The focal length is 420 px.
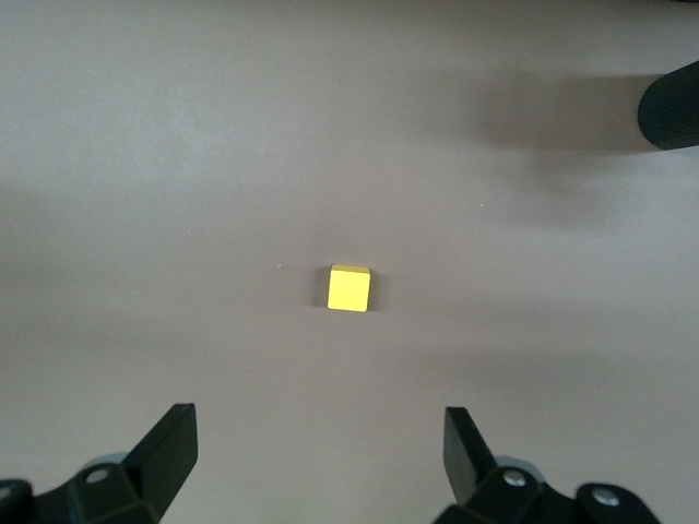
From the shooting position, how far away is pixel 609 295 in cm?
58.1

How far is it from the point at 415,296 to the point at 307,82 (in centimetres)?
31.8

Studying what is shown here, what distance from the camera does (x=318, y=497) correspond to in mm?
632

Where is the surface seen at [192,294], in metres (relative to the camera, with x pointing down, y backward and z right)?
(0.043, -0.589, -0.223)

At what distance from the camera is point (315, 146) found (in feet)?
1.83

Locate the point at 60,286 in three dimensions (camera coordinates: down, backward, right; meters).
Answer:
(0.032, -0.590, -0.411)

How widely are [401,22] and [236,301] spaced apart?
42.8 centimetres

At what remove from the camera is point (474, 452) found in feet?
0.38

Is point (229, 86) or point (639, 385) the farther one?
point (639, 385)

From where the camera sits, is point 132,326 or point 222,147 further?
point 132,326

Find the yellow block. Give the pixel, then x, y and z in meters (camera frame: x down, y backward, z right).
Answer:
[350,288], at (0.032, -0.536, -0.003)

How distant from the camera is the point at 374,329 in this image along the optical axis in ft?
1.95

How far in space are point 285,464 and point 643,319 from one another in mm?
554

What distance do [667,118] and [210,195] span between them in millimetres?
572

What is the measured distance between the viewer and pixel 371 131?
554mm

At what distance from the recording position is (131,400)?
0.61 m

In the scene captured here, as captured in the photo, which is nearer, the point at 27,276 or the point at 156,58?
the point at 156,58

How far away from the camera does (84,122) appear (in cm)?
55.7
